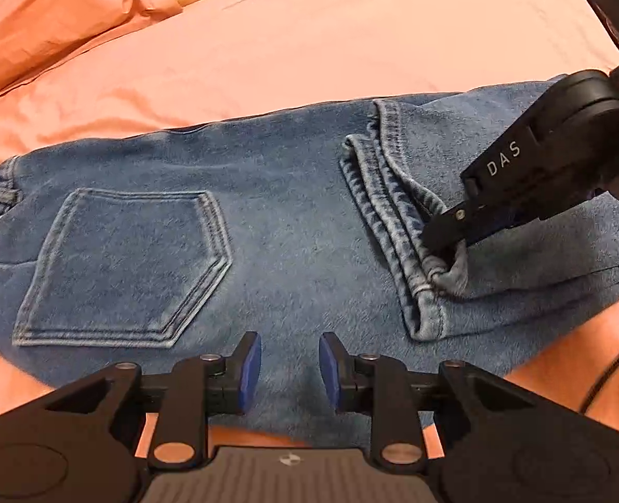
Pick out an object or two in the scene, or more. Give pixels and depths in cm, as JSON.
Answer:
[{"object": "leg hems", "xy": [397, 218], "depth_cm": 24.0}, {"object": "blue denim pants", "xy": [267, 223], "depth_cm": 25.5}]

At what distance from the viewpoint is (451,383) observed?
0.085m

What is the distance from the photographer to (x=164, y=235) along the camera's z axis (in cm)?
24.4

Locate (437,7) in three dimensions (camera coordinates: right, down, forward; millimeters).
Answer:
(192, -351, 446)

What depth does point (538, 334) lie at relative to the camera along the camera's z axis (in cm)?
20.5

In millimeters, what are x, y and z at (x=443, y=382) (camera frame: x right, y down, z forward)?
(35, 34, 90)

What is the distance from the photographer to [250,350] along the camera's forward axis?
0.388 feet

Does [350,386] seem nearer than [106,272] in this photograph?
Yes

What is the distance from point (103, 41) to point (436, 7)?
1.698ft

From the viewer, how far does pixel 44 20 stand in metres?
0.413

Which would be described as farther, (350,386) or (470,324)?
(470,324)

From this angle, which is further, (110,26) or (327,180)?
(110,26)

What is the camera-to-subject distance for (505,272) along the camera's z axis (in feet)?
0.708

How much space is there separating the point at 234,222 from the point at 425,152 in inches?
5.68

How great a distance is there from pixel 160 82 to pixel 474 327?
1.336 feet

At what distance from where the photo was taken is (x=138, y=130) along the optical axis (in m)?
0.349

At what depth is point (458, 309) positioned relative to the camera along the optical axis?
212 millimetres

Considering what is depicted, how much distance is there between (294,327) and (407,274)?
0.073m
